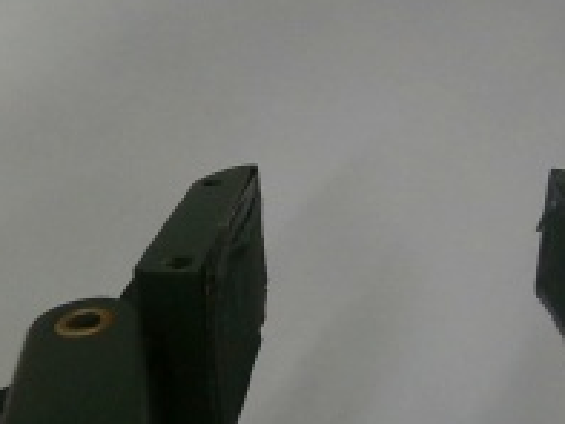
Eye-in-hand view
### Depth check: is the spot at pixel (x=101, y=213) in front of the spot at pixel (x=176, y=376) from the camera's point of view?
No.

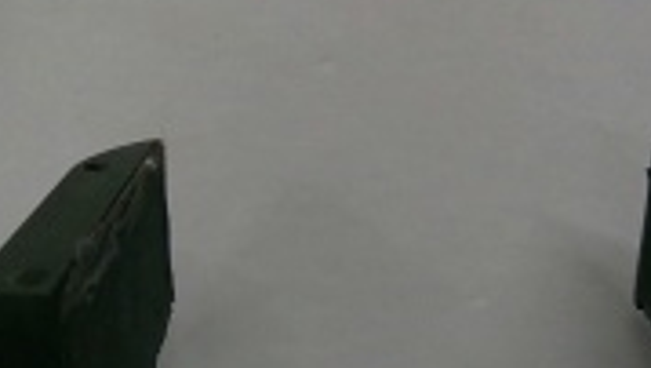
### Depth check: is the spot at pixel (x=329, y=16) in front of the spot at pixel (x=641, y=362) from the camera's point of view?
No.

